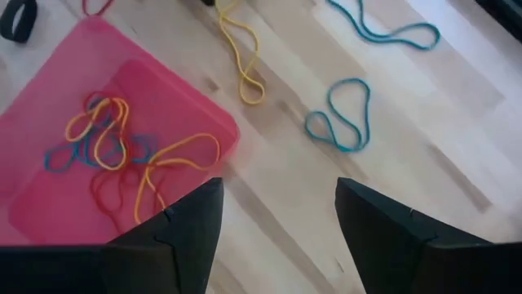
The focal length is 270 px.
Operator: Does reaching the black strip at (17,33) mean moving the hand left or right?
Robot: left
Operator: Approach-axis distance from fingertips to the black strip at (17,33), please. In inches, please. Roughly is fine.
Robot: 9
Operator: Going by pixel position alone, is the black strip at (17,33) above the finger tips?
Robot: yes
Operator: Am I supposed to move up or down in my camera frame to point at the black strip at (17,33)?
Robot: up
